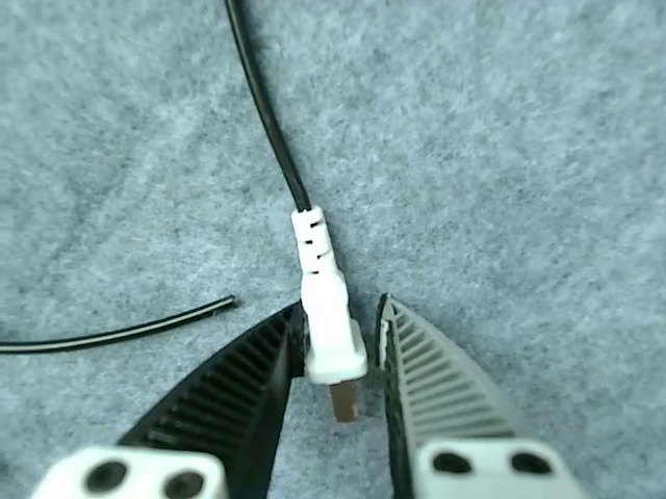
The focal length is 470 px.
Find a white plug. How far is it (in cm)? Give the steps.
Position in the image: (336, 358)
Edges: (322, 213), (337, 382)
Size in pixels = √((337 − 322)² + (382 − 213)²) = 170 px
True size ≈ 4.1 cm
Depth = focal length × true size / size in pixels = 470 × 4.1 / 170 = 11.3 cm
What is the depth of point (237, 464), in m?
0.078
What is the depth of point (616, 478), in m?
0.150
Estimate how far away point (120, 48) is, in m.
0.100
